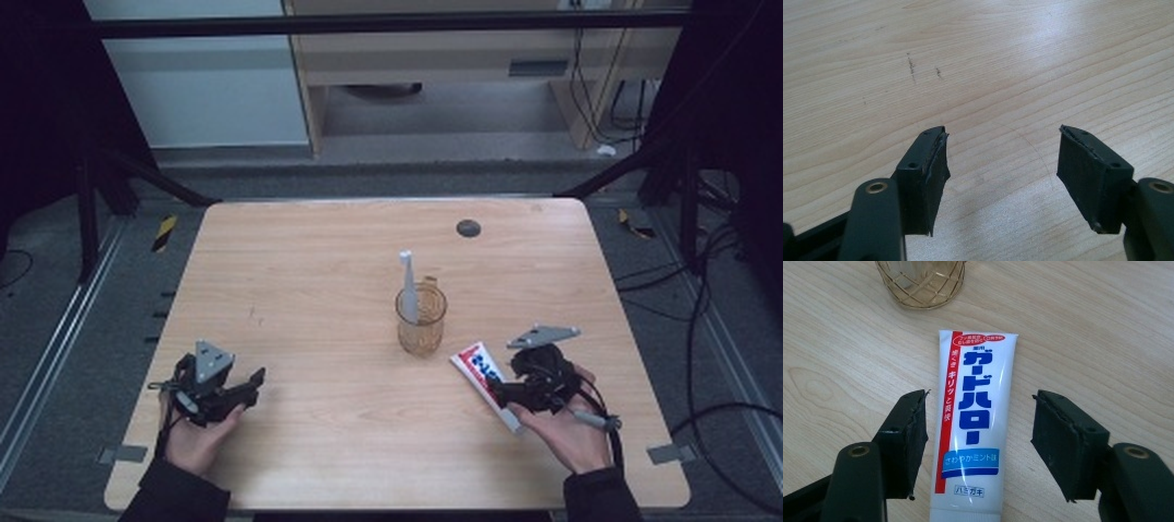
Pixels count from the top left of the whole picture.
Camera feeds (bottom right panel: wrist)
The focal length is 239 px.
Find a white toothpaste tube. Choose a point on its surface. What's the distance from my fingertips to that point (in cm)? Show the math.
Where the fingertips would meet: pixel (978, 406), depth ≈ 11.2 cm
White toothpaste tube: pixel (973, 426), depth ≈ 13.7 cm
Ahead = object depth − fingertip depth = 13.7 − 11.2 = 2.5 cm
Right of the fingertips ≈ -0.1 cm
Down from the fingertips ≈ 1.3 cm
Straight-line distance = √(ahead² + right² + down²) = √(2.5² + (-0.1)² + 1.3²) = 2.8 cm
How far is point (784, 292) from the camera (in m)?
0.21
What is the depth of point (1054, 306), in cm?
20.6
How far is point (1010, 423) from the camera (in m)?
0.17
